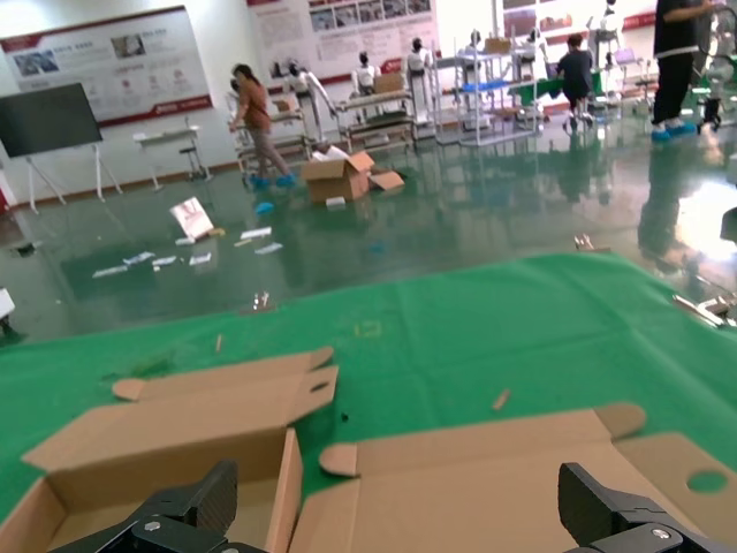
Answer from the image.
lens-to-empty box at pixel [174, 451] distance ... 0.4 metres.
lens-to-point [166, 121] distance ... 6.8 metres.
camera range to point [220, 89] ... 6.7 metres.
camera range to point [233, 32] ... 6.5 metres.
